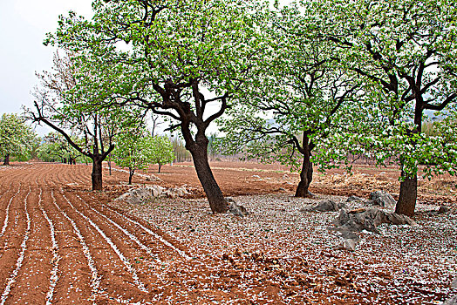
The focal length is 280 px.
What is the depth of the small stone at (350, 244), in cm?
657.0
